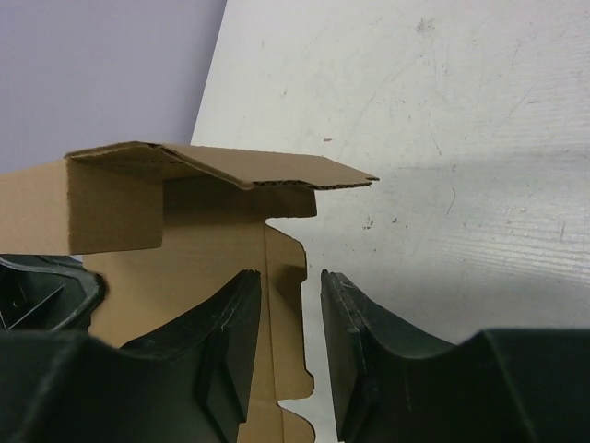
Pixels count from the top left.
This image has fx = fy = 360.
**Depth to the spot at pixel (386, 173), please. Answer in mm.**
I'd say 298 mm.

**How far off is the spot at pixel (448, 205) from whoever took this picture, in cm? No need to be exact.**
About 25 cm.

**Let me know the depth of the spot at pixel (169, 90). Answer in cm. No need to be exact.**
69 cm from the camera.

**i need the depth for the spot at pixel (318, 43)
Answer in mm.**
Roughly 422 mm from the viewpoint.

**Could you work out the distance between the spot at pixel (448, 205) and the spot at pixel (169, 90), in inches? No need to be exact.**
Estimated: 24 in.

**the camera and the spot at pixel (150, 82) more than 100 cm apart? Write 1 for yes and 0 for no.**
0

